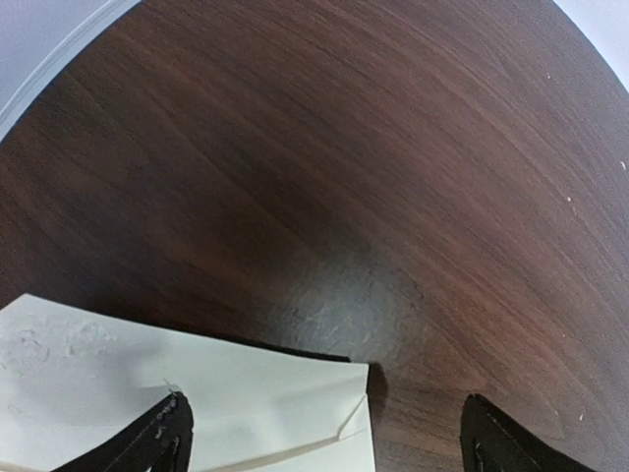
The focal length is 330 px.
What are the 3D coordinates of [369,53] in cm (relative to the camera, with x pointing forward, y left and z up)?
(15.1, -2.4, 10.0)

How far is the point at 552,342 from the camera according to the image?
6.24 inches

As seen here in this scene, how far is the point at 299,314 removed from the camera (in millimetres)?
121

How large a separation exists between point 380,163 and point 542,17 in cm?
29.6

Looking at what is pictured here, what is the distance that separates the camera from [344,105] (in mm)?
141

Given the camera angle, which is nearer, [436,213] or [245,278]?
[245,278]

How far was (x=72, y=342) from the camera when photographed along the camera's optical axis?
86mm

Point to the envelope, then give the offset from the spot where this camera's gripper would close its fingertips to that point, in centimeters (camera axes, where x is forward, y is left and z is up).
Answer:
[246, 413], offset (1.4, 2.9, -0.8)

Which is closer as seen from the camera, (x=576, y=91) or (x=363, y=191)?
(x=363, y=191)

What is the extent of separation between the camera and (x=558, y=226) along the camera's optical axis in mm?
174

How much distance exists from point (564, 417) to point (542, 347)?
62mm

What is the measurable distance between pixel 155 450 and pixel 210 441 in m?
0.036

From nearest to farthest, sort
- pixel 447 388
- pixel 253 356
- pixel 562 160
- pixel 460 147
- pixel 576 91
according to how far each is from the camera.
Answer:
pixel 253 356 → pixel 447 388 → pixel 460 147 → pixel 562 160 → pixel 576 91

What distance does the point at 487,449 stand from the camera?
0.239ft

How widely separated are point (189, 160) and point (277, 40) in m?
0.075

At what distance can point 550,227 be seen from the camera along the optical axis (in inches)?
6.72

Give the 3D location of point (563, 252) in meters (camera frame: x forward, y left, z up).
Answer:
(0.172, -0.152, -0.004)

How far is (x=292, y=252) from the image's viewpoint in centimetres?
12.4
